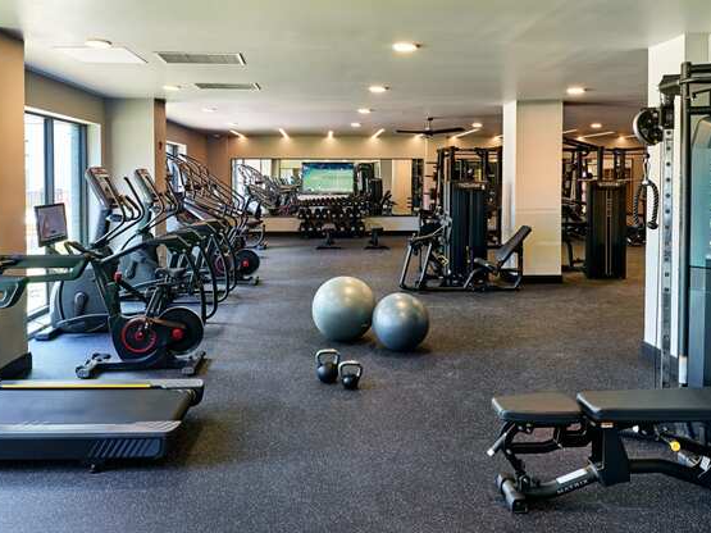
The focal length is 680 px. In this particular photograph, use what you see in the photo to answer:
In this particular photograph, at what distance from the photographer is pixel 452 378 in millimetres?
4392

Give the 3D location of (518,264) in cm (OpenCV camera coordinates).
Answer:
(203, -2, 847)

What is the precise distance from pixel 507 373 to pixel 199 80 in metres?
4.20

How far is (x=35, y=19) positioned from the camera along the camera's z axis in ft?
13.5

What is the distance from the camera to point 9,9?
385 cm

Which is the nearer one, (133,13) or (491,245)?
(133,13)

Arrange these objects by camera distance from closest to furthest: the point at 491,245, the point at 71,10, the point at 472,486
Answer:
1. the point at 472,486
2. the point at 71,10
3. the point at 491,245

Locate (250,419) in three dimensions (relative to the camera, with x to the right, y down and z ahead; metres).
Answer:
(-0.56, 0.81, 3.61)

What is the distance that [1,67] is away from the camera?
4327 millimetres

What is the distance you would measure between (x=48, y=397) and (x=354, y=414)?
1.56 m

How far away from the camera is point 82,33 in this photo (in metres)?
4.59

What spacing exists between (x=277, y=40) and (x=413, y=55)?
120 centimetres

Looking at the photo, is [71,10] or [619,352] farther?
[619,352]

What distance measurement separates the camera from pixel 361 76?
6515 millimetres

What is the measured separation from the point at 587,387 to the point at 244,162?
12446 mm

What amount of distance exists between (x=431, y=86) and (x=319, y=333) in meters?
3.14

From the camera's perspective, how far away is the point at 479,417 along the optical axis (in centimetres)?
363

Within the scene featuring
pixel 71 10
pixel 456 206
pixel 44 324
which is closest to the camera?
pixel 71 10

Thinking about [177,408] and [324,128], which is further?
[324,128]

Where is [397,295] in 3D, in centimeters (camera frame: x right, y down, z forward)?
(32, 22, 522)

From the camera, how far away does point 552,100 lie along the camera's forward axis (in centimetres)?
823

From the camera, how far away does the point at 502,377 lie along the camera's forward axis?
4.41m

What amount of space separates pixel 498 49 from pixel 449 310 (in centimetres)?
268
